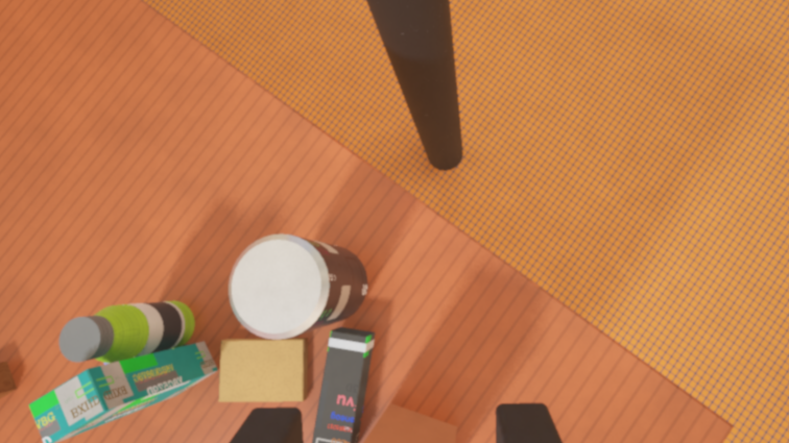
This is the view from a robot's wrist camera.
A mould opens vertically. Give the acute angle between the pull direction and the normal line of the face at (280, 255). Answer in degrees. Approximately 0°.
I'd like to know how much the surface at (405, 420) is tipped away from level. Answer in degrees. Approximately 90°.
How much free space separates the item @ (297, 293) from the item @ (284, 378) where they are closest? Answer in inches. Approximately 0.7 in.
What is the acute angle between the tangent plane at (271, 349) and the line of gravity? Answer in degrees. Approximately 90°.
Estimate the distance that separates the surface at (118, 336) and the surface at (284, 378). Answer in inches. Approximately 5.0 in.
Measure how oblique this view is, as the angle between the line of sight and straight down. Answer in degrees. Approximately 11°.
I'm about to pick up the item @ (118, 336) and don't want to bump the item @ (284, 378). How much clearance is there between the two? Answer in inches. Approximately 1.3 in.
